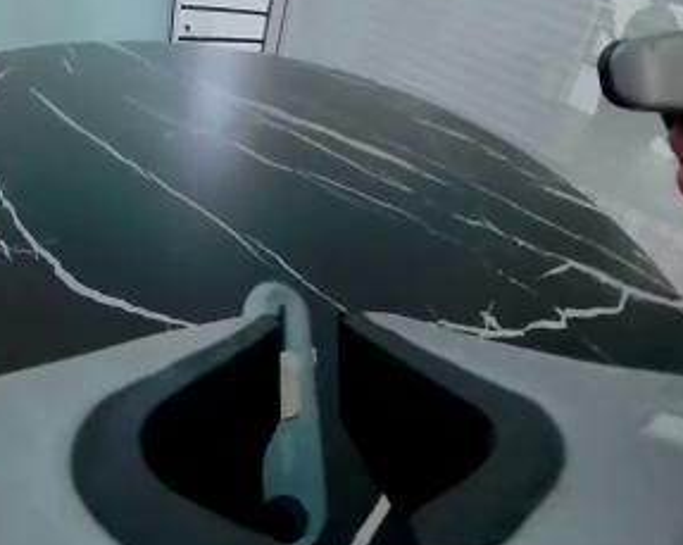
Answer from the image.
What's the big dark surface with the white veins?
A marble-look tabletop

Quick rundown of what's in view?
A dark veined tabletop, gripper jaws, a slim blue-grey item at the jaws, a grey rounded object at the right edge, and a white unit with dark horizontal lines at the back.

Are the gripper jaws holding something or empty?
They have a slim blue-grey item between them.

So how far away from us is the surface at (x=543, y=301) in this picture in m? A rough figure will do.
0.24

